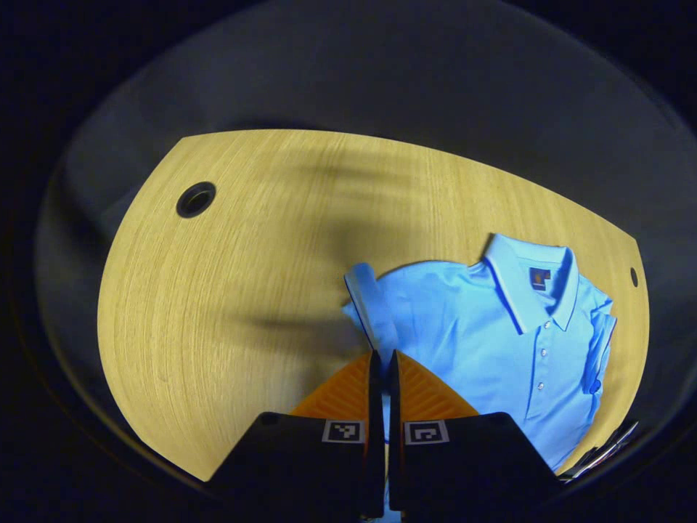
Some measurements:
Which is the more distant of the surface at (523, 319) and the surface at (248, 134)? The surface at (248, 134)
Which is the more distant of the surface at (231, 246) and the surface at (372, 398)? The surface at (231, 246)
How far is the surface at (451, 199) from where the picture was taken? ~23.9 centimetres
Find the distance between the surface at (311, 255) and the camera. ~21.2 centimetres
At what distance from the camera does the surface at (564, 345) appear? ~17.1 centimetres
